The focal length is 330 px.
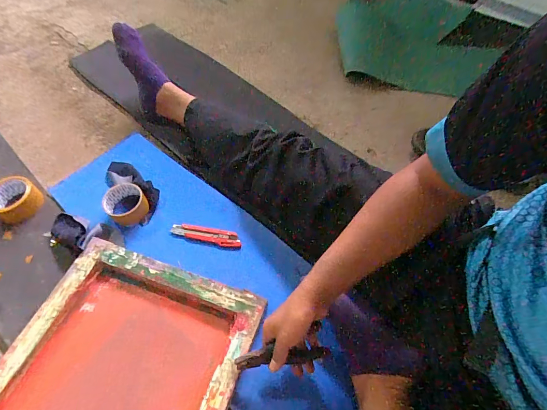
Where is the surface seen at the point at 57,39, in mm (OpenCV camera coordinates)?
(-709, -543, 1069)

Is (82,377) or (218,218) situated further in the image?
(218,218)

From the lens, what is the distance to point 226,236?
2.225ft

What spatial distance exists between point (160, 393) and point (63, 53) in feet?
3.426

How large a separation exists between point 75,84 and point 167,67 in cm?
33.7

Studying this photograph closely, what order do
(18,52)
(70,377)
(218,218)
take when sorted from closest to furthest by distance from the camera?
(70,377), (218,218), (18,52)

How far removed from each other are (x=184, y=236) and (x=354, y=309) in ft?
1.238

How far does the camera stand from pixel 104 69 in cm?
94.2

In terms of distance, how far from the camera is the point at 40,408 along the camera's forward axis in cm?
51.9

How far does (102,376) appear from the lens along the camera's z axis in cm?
56.6

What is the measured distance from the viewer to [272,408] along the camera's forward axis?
1.687ft

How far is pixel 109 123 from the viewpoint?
89.0 cm

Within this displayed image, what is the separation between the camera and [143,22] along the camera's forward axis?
1.197 m

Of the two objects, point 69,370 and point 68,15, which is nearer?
point 69,370

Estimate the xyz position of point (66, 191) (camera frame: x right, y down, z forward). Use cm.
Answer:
(-47.0, -3.0, 74.1)

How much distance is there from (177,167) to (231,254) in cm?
26.6

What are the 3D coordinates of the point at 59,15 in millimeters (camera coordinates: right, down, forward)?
(-737, -651, 1122)

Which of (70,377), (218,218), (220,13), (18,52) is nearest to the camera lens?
(70,377)

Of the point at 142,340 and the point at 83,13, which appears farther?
the point at 83,13

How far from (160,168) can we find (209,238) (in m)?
0.225

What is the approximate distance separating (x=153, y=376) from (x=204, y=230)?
0.918 feet

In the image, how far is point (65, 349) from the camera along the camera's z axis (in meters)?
0.564

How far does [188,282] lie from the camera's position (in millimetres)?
604
